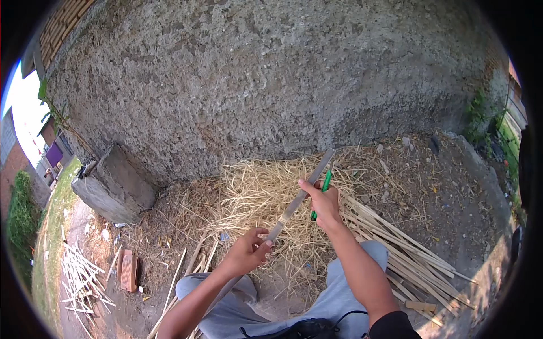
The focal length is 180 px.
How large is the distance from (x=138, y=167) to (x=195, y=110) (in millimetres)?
650

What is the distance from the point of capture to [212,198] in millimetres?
1103

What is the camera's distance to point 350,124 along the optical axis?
3.197ft

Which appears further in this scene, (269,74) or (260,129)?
(260,129)

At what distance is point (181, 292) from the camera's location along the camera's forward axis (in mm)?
356

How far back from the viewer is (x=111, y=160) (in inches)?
31.31

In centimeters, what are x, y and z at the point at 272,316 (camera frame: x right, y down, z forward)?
(3.1, 70.9, 61.8)

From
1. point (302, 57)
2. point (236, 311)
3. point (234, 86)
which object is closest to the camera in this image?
point (236, 311)

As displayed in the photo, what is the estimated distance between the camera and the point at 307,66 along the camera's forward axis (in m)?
0.71

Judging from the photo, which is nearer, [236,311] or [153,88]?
[236,311]

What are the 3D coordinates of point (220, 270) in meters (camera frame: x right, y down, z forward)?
(-0.090, 0.200, 0.296)

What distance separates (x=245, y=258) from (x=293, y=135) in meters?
0.82

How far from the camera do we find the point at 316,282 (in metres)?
0.70

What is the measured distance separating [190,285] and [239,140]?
0.80 m

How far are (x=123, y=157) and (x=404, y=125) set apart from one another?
206.1 centimetres

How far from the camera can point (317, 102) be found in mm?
862

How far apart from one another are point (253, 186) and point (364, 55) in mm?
932

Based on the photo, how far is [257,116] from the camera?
90.7 cm

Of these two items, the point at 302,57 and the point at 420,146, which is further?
the point at 420,146

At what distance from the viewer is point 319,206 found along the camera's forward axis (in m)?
0.37

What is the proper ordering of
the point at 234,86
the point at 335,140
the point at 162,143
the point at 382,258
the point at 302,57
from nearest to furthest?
the point at 382,258
the point at 302,57
the point at 234,86
the point at 162,143
the point at 335,140

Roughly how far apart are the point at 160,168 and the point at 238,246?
1016 millimetres

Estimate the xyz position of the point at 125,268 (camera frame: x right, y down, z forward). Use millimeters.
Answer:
(-1040, 735, 815)
